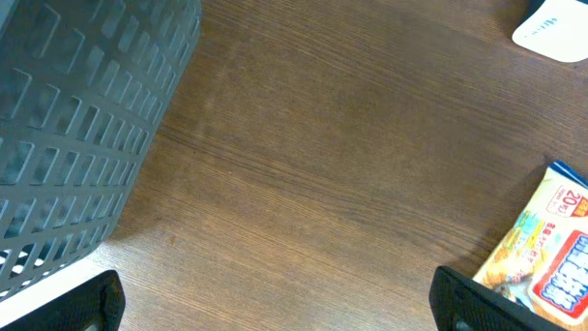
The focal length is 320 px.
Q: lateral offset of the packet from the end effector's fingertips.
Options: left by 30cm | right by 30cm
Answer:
right by 30cm
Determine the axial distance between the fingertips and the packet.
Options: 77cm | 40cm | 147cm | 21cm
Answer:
21cm
